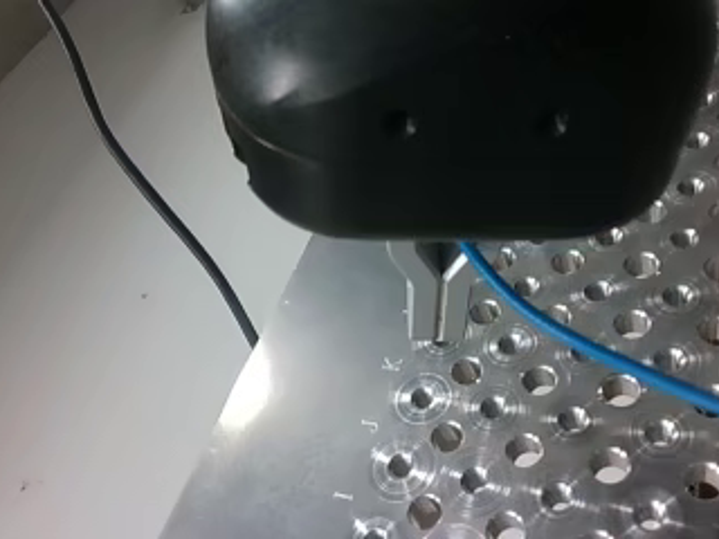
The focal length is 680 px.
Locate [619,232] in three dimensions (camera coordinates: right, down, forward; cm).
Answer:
(7.6, -1.1, 19.7)

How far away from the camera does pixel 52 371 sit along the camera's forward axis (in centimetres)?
125.9

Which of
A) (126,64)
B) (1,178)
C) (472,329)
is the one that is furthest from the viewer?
(126,64)

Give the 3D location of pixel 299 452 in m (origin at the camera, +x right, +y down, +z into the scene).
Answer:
(-0.017, 0.051, 0.189)

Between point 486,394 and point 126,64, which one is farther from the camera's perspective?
point 126,64

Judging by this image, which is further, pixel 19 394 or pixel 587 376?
pixel 19 394

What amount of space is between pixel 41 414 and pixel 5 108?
4.147 ft

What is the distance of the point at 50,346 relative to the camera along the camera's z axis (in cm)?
130.6

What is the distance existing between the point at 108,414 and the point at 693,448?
1118mm

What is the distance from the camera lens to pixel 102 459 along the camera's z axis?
3.540 ft

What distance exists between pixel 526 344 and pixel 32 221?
1.653 m

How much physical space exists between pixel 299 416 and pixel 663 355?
100mm

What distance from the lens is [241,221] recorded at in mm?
1299

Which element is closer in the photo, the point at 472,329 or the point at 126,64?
the point at 472,329

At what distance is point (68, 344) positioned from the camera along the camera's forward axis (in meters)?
1.290

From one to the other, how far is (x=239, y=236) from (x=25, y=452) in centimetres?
50.6

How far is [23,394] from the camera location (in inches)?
49.18

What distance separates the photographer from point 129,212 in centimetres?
150.9

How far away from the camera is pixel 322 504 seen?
0.176 metres

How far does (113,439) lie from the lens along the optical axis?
1.100 m

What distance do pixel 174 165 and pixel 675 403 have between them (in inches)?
57.48

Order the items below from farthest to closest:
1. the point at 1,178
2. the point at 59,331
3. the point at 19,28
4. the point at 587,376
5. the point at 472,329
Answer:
1. the point at 19,28
2. the point at 1,178
3. the point at 59,331
4. the point at 472,329
5. the point at 587,376

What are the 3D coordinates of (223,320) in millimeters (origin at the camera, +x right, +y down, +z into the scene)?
(-234, 87, 1186)
